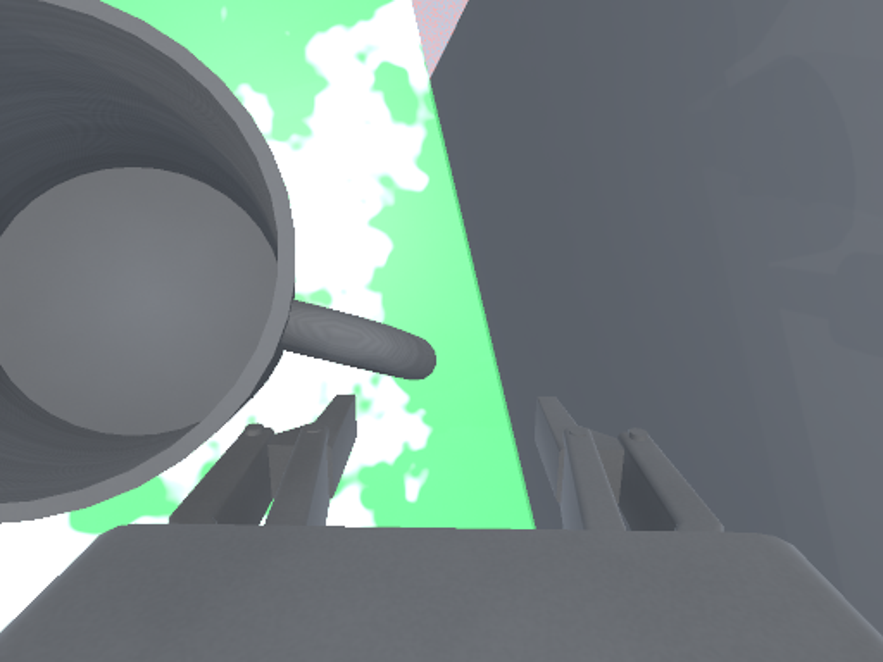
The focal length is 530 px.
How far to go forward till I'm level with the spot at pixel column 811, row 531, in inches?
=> 9.1
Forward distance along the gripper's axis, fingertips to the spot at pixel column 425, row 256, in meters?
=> 0.031
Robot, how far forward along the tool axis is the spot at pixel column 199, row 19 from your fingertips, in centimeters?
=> 3.3
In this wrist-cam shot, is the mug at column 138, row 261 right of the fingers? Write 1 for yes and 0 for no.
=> 0
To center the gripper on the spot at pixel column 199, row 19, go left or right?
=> left
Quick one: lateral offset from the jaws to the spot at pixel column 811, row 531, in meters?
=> right 0.302
